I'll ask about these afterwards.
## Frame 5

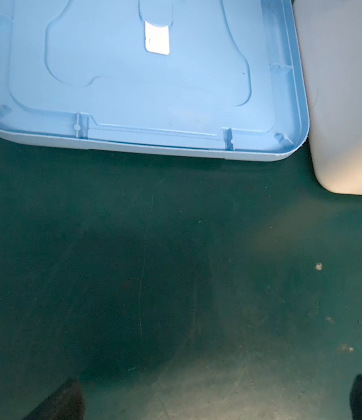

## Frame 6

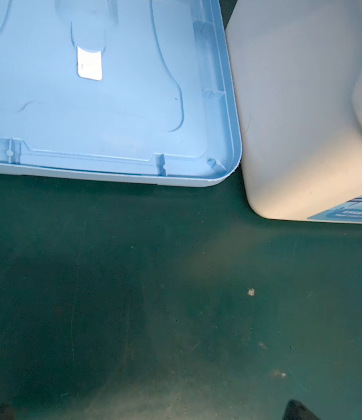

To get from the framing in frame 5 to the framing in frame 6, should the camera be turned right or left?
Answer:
right
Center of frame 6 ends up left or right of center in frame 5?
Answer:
right
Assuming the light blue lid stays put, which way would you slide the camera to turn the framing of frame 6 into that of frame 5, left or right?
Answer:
left
